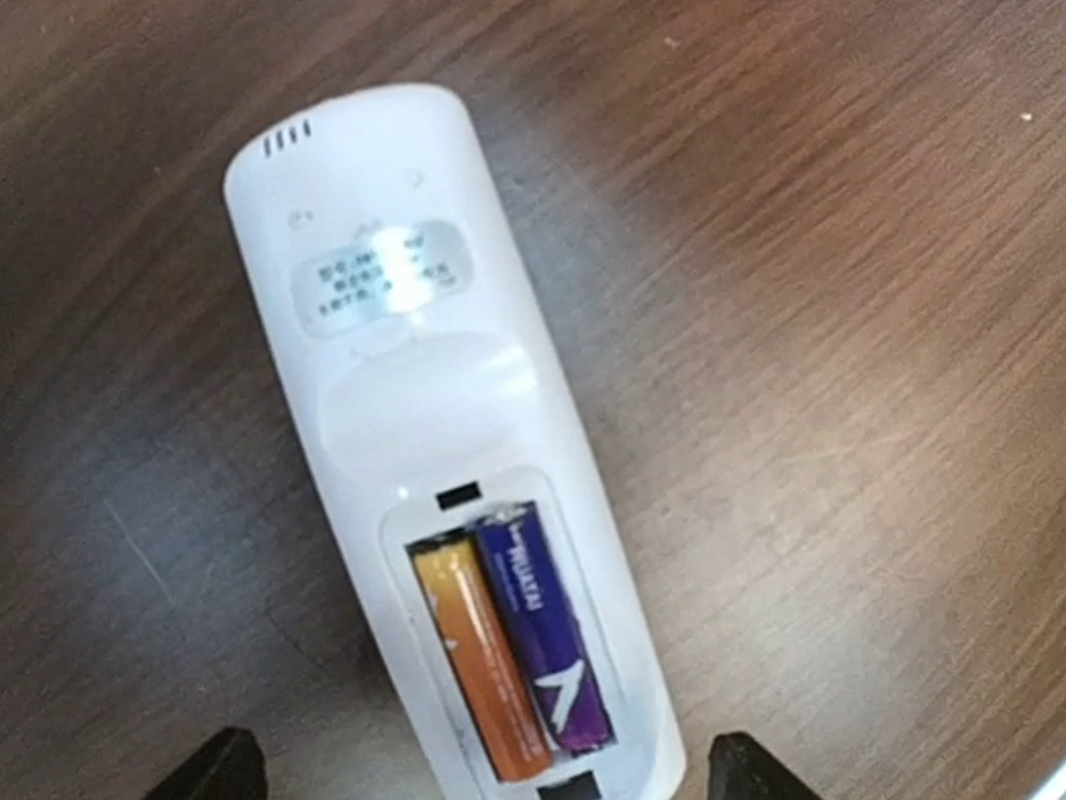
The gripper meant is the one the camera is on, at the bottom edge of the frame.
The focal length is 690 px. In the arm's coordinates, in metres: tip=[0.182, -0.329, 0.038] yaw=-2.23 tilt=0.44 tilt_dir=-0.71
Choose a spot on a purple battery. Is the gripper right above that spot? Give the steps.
Purple battery: at (529, 594)
Spot straight below the gripper: (483, 739)
Error right in the picture: about 0.008 m
Error up in the picture: about 0.026 m
Picture right, in the arm's axes = (cos(yaw), sin(yaw)) = (cos(-2.23), sin(-2.23)) = (-0.612, -0.790)
Picture up, in the arm's axes = (-sin(yaw), cos(yaw)) = (0.790, -0.612)
Move = error right * picture right + error up * picture up = 0.008 * (-0.612, -0.790) + 0.026 * (0.790, -0.612) = (0.016, -0.022) m
Target = tip + move = (0.182, -0.329) + (0.016, -0.022) = (0.198, -0.351) m
Distance to move = sqrt(0.016^2 + (-0.022)^2) = 0.027 m
Lined up (within 0.02 m)? 0.027 >= 0.02, so no
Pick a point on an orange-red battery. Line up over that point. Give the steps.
Orange-red battery: at (448, 568)
Spot straight below the gripper: (483, 739)
Error right in the picture: about -0.005 m
Error up in the picture: about 0.029 m
Picture right, in the arm's axes = (cos(yaw), sin(yaw)) = (cos(-2.23), sin(-2.23)) = (-0.612, -0.790)
Picture up, in the arm's axes = (-sin(yaw), cos(yaw)) = (0.790, -0.612)
Move = error right * picture right + error up * picture up = -0.005 * (-0.612, -0.790) + 0.029 * (0.790, -0.612) = (0.026, -0.014) m
Target = tip + move = (0.182, -0.329) + (0.026, -0.014) = (0.208, -0.343) m
Distance to move = sqrt(0.026^2 + (-0.014)^2) = 0.030 m
Lined up to begin with (within 0.02 m)? 0.030 >= 0.02, so no
